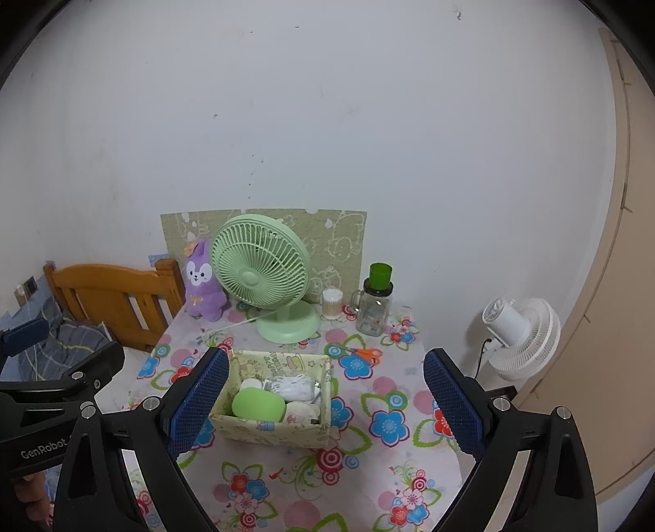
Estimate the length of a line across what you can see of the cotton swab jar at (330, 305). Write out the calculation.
Real size ≈ 8.7 cm
Edge pixels: (330, 319), (332, 288)
Size in pixels = √((332 - 330)² + (319 - 288)²) = 31 px
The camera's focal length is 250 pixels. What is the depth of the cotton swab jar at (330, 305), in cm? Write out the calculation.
Distance from the camera = focal length × real size / size in pixels = 250 × 8.7 / 31 = 70.2 cm
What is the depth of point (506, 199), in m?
0.588
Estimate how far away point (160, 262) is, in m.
0.669
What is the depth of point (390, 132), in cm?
52.2
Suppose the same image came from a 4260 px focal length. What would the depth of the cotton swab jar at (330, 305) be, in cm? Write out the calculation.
Distance from the camera = focal length × real size / size in pixels = 4260 × 8.7 / 31 = 1195.5 cm
